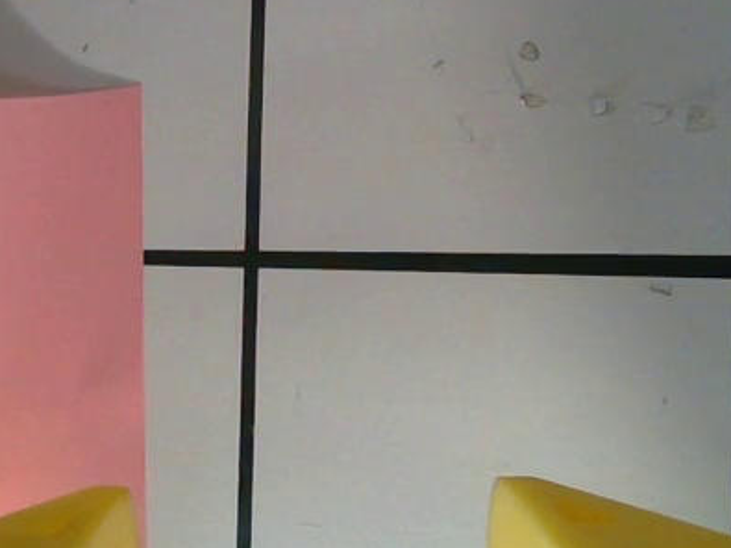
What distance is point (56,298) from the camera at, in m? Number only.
0.194
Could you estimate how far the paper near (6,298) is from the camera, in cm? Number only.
20.1
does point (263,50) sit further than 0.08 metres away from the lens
Yes
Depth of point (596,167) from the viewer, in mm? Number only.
140
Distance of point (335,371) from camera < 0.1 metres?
No
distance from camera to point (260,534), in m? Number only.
0.167
